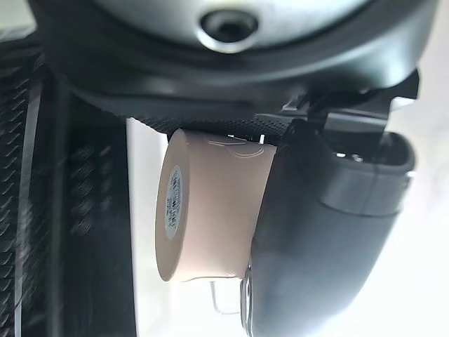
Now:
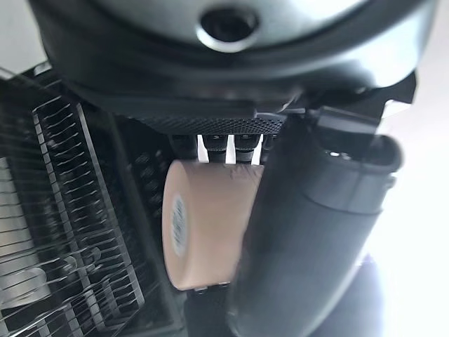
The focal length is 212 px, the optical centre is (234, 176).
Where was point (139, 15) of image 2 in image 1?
on the gripper
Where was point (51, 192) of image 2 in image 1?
out of view
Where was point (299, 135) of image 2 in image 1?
on the gripper
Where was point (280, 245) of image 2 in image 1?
moved
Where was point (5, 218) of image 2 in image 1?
out of view
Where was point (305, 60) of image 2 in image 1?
on the gripper
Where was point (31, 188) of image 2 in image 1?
out of view
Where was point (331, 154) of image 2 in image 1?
moved
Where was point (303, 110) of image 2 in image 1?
on the gripper
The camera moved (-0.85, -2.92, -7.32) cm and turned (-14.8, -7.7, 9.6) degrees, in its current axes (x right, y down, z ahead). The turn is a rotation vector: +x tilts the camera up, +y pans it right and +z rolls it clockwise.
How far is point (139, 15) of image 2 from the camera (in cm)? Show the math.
Same point in image 1: it moves with the camera, so can't triangulate
Depth by eye ≈ 4.0 cm
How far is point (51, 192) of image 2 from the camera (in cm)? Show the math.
Same point in image 1: out of view, so can't triangulate
Depth by eye ≈ 40.5 cm
